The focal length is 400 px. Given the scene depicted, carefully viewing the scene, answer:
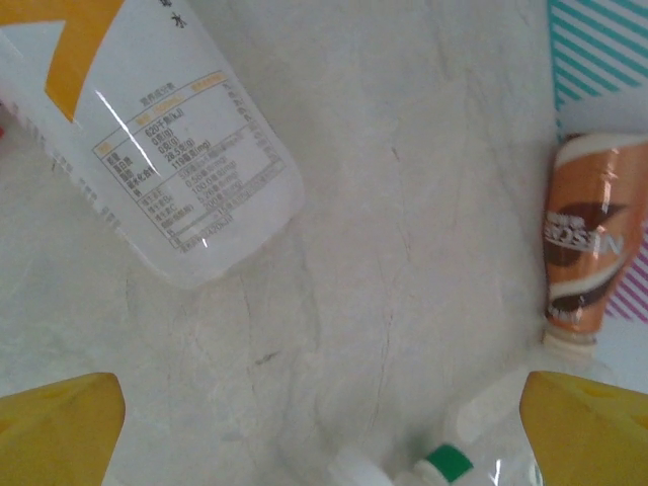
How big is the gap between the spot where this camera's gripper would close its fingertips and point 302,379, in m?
0.13

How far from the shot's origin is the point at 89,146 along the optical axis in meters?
0.11

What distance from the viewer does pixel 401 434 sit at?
0.25 meters

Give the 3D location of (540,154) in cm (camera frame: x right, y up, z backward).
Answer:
(16.5, 6.7, -29.3)

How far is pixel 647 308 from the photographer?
29.8 centimetres

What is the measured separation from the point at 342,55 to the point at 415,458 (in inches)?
9.80

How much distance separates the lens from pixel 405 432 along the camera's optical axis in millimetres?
250

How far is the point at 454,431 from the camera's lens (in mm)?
271

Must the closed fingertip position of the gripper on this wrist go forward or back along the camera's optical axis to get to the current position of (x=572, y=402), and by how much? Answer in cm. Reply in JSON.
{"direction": "back", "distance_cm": 1.7}

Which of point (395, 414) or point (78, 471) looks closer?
point (78, 471)

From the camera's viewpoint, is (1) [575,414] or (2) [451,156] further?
(2) [451,156]

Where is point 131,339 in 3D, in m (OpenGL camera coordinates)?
(-0.082, -0.042, -0.173)

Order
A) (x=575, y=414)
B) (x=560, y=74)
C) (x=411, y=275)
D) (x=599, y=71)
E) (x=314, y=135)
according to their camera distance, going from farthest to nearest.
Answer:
(x=560, y=74) → (x=599, y=71) → (x=411, y=275) → (x=314, y=135) → (x=575, y=414)

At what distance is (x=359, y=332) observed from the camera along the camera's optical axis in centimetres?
22.9

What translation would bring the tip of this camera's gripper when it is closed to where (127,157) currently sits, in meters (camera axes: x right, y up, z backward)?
(-0.054, 0.059, -0.016)

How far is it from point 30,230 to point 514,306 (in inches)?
11.67

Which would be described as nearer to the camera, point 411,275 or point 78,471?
point 78,471

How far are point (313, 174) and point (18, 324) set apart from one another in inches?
5.65

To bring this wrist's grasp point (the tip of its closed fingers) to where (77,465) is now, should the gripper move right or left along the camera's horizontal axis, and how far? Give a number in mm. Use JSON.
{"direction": "left", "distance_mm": 48}

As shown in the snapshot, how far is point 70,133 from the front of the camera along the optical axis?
107 millimetres

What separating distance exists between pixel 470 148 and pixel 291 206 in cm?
17.3

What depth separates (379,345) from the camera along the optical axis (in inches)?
9.28

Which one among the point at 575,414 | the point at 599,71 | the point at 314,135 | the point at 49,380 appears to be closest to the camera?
the point at 575,414

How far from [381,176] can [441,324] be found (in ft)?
0.35

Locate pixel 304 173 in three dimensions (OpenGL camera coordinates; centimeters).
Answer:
(-0.7, 3.6, -20.5)

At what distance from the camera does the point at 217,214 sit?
118mm

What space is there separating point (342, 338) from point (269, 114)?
0.412ft
